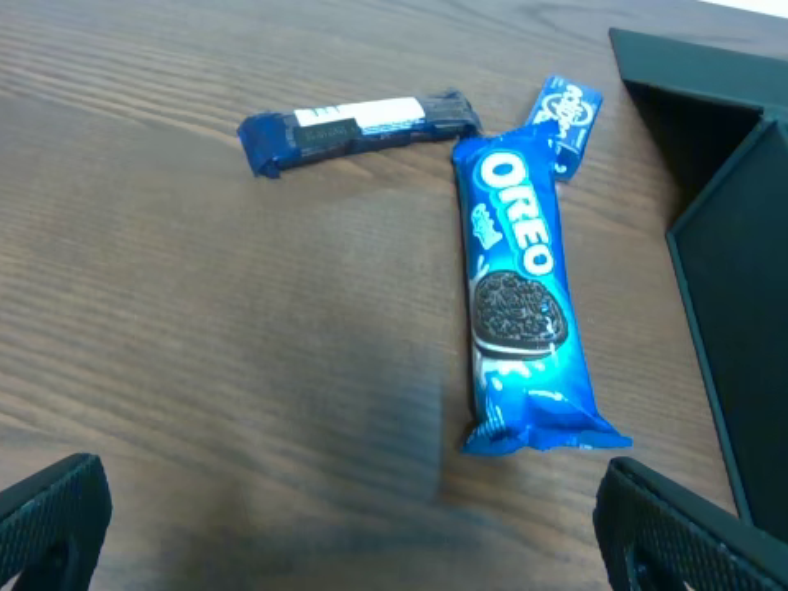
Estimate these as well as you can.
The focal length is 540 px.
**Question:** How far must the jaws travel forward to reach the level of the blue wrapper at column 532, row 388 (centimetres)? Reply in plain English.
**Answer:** I'd say 8.7 cm.

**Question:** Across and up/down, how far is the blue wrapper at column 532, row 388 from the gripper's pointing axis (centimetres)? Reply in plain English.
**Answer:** You'd move 6.6 cm right and 4.2 cm down.

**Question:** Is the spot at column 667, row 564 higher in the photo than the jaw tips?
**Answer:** No.

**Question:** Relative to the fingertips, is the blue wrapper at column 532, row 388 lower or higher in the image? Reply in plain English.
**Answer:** The blue wrapper at column 532, row 388 is higher in the image.

